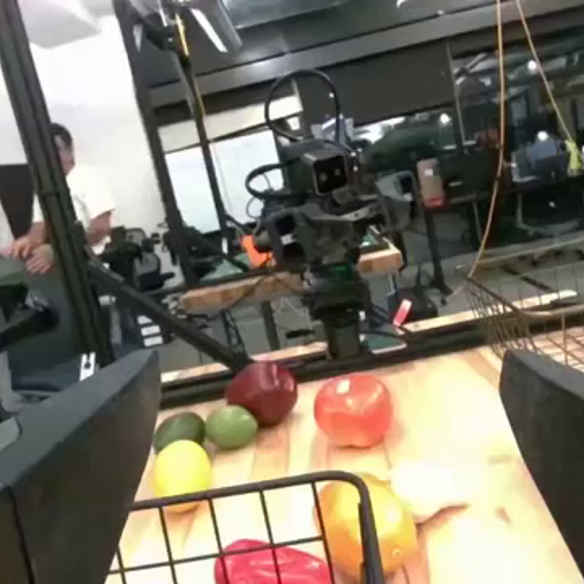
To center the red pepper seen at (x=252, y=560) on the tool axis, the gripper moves 0.035 metres to the left and 0.207 metres down.
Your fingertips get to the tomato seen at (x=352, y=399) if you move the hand 0.048 metres to the right, 0.235 metres down and 0.358 metres forward.
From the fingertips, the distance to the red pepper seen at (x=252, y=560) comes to 0.253 metres.
